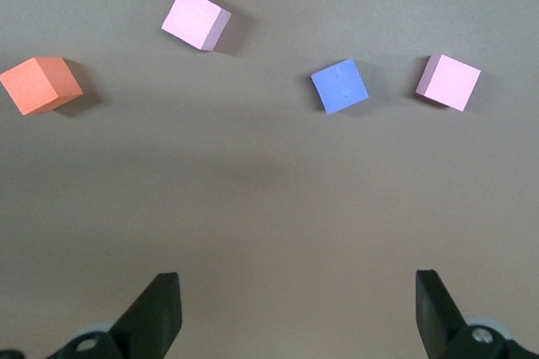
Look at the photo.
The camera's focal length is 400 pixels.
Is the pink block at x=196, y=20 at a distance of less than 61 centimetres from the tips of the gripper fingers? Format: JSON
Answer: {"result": true}
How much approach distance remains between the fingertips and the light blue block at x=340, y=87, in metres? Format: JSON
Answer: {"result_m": 0.39}
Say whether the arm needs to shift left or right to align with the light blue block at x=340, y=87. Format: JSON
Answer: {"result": "right"}
